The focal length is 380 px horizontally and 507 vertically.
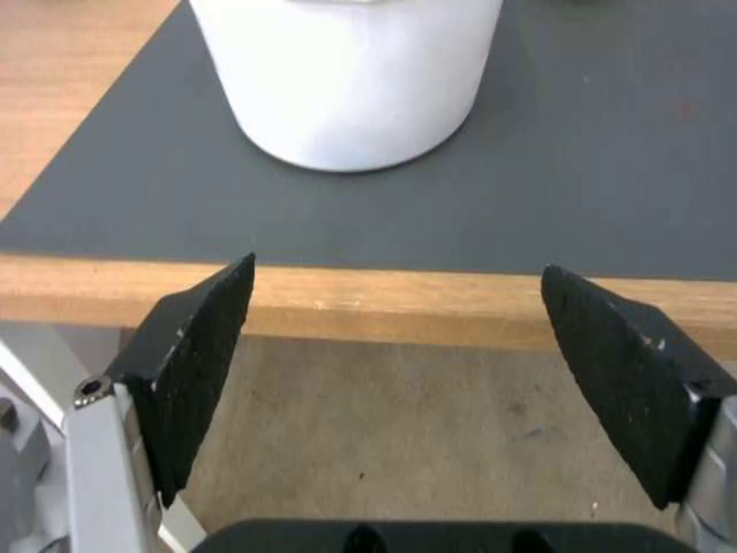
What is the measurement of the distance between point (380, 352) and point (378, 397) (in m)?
0.109

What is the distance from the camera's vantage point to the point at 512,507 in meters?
0.833

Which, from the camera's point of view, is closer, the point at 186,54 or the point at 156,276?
the point at 156,276

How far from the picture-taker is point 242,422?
3.177ft

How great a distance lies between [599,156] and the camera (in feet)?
0.832

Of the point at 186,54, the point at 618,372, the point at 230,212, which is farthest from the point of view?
the point at 186,54

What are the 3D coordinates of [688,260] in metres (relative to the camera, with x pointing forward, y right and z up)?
(0.205, 0.181, 0.007)

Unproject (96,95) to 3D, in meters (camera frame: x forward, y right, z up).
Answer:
(0.316, -0.231, 0.117)

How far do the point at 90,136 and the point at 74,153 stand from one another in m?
0.017

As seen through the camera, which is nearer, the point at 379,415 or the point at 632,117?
the point at 632,117

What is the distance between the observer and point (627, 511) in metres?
0.816

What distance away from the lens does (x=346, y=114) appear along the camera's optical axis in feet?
0.701

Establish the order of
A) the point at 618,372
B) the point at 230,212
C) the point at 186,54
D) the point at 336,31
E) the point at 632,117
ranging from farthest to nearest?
1. the point at 186,54
2. the point at 632,117
3. the point at 230,212
4. the point at 336,31
5. the point at 618,372

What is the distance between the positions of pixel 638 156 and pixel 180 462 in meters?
0.301

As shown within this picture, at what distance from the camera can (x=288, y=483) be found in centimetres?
88.3

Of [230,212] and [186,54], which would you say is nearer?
[230,212]

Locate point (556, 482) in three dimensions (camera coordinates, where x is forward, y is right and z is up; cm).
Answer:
(85.3, 44.5, -35.8)

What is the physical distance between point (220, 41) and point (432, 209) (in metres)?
0.144

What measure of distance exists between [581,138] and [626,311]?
0.686 feet

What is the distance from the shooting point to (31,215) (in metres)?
0.235

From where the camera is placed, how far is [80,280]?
20.7 cm

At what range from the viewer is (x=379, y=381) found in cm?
101.9

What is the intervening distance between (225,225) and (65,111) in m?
0.197
